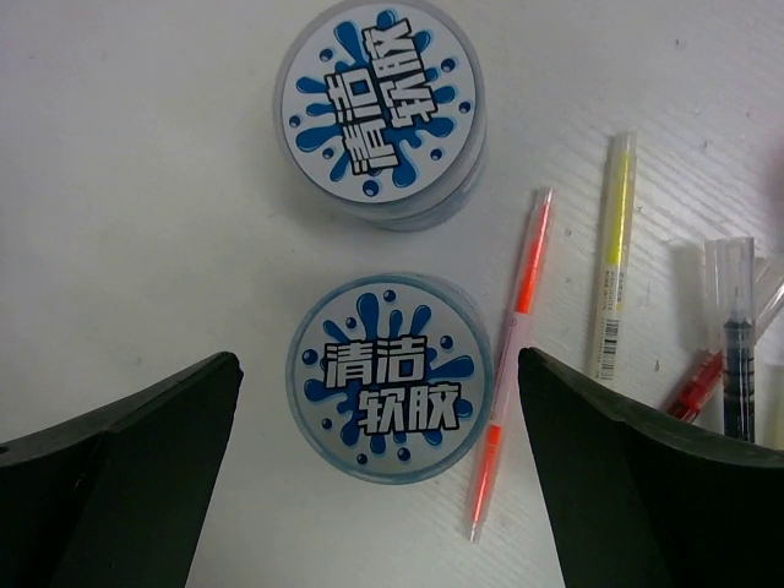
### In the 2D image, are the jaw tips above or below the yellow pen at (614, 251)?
The jaw tips appear below the yellow pen at (614, 251) in the 2D image.

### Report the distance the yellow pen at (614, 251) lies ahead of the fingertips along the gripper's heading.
The yellow pen at (614, 251) is 2.2 in ahead.

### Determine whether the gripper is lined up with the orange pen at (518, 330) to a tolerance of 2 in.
No.

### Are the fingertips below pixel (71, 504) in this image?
No.

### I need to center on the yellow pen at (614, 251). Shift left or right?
Right.

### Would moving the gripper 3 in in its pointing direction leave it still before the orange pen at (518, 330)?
No.

